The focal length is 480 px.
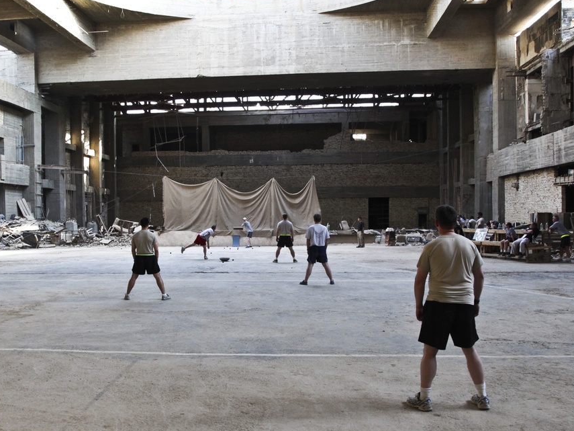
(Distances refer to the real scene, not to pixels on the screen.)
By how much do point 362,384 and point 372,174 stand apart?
1190 inches

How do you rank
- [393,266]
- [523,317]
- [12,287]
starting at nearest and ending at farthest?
1. [523,317]
2. [12,287]
3. [393,266]

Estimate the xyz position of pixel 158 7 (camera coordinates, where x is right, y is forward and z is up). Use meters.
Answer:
(-6.15, 22.96, 9.98)

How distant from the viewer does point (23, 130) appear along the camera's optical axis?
1016 inches

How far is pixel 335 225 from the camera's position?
33288 millimetres

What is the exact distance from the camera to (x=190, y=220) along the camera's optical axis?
925 inches

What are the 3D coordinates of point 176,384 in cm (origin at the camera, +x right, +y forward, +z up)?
(-86, 374, -132)

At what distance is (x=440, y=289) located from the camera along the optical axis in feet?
11.2

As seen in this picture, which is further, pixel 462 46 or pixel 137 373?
pixel 462 46

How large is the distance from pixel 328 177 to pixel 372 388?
30.1m

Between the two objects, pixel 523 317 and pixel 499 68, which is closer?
pixel 523 317

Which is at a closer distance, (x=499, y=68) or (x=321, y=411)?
(x=321, y=411)

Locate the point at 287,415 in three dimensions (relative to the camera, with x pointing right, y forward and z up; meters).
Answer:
(0.00, 3.18, -1.32)

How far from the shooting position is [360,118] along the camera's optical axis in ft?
113

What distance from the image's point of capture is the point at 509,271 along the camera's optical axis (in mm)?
11707

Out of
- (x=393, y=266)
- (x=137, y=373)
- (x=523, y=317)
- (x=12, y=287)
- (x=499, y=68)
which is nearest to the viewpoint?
(x=137, y=373)

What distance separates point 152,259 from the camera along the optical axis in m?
7.82

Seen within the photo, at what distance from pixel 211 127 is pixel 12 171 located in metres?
15.0

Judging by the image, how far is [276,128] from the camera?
1437 inches

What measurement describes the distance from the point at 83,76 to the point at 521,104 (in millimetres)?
21102

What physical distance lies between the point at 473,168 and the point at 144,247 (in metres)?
23.8

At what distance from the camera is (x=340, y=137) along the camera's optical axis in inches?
1308

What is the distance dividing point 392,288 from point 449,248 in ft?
18.6
